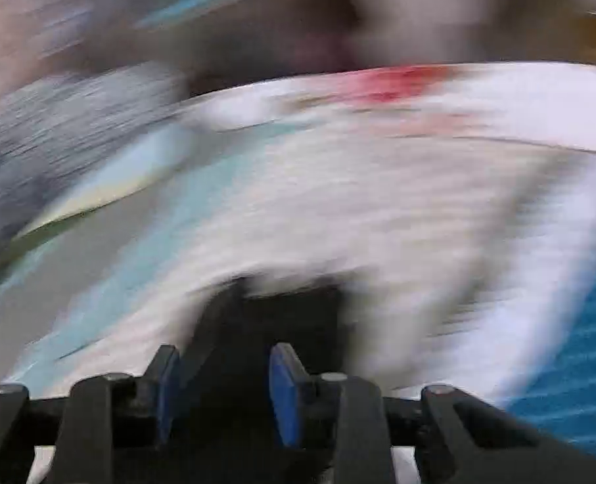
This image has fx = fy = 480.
Input: How much farther away does the point at (266, 64) sit than the point at (497, 423)? A rough figure will do. Answer in a sentence.
Output: Along the optical axis, the point at (266, 64) is offset behind the point at (497, 423) by 24 inches.
Input: How far does the camera sit from the point at (467, 72)? A rough figure will do. Answer in a sentence.
Output: Measured from the camera, the point at (467, 72) is 18 inches away.
Input: please estimate depth for the point at (363, 22)
A rough figure will do. Answer in a sentence.
Output: Seen from the camera, the point at (363, 22) lies at a depth of 23 inches.
